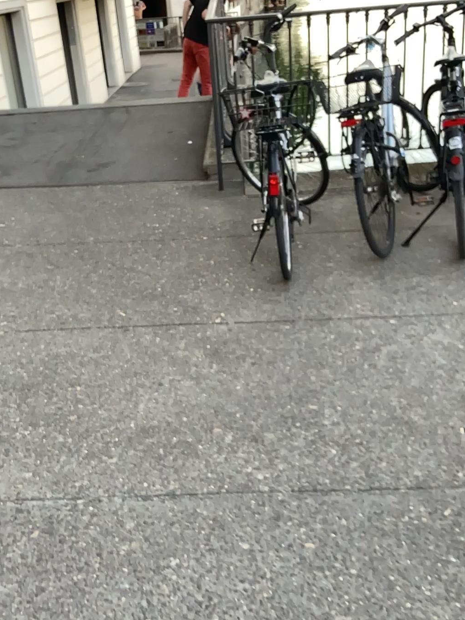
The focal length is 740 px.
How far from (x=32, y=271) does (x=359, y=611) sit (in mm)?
2628

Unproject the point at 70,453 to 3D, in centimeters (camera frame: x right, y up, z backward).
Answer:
(-52, -46, -239)

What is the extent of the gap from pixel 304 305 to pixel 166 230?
1351mm

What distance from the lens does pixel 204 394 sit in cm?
266

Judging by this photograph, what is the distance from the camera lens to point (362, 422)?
247 cm

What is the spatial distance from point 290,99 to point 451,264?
114cm

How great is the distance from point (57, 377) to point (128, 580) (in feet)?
3.60

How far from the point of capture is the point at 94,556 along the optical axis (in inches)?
77.7

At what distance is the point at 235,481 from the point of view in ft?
7.34

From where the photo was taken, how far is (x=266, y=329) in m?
3.09

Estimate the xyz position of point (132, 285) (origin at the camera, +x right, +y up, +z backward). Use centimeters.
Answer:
(-49, 12, -360)

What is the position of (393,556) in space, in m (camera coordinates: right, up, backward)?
(0.41, -0.63, -1.93)

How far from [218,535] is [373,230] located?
2468 millimetres

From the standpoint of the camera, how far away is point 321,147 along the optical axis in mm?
3707

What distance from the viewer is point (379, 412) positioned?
8.26 ft

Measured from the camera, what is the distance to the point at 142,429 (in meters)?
2.49

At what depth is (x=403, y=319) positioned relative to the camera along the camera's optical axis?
3.13m
